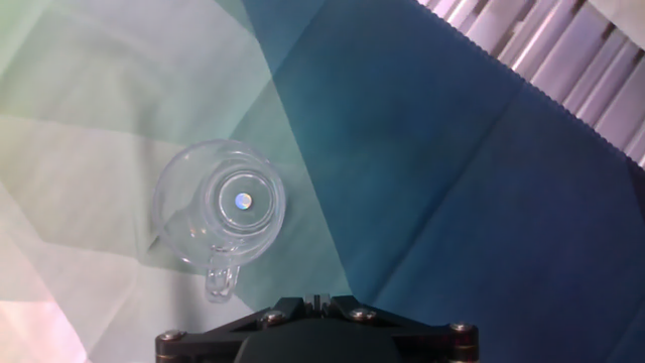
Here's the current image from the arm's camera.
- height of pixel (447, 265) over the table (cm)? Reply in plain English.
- It's 0.0 cm up.
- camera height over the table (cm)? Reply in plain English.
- The camera is at 44.2 cm.
